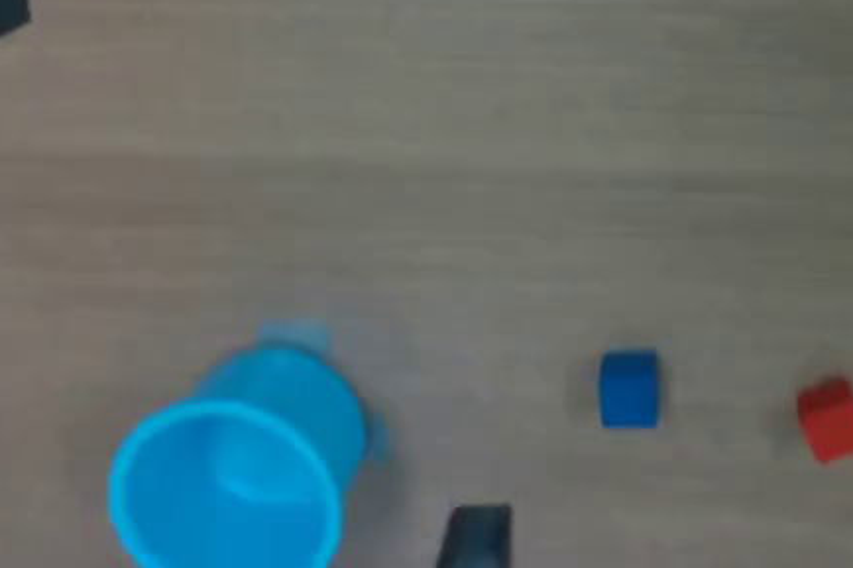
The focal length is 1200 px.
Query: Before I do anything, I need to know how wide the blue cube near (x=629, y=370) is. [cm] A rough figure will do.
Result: 3 cm
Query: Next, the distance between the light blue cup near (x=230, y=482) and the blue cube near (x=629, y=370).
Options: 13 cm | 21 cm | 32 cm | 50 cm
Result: 21 cm
